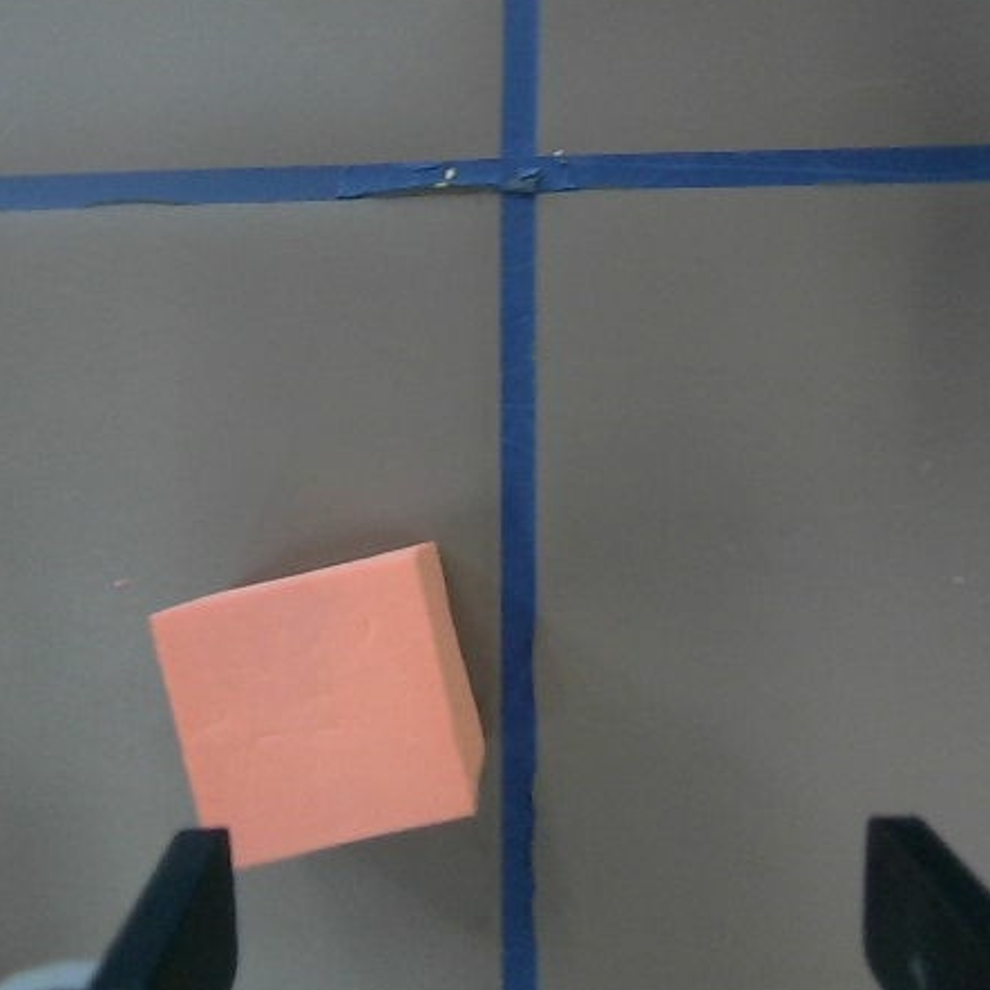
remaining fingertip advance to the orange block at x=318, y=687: 7 centimeters
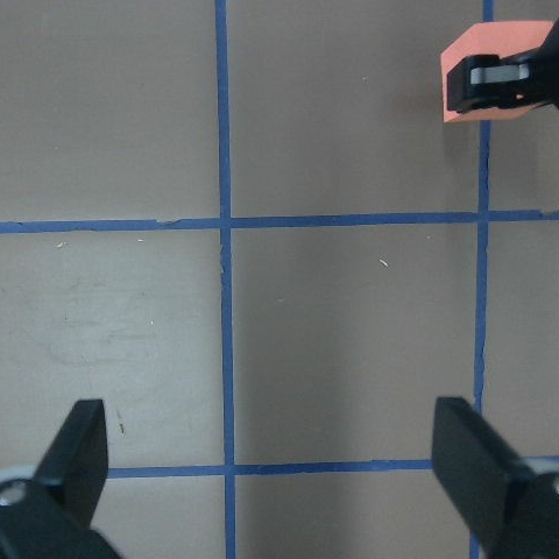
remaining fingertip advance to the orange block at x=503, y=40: 23 centimeters
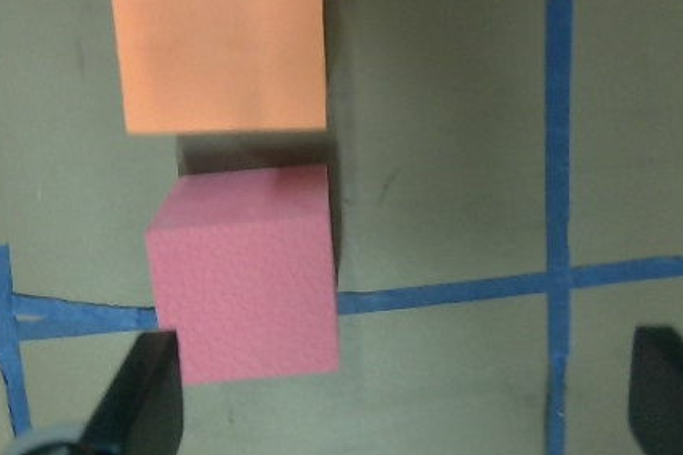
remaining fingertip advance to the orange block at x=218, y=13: 7 centimeters
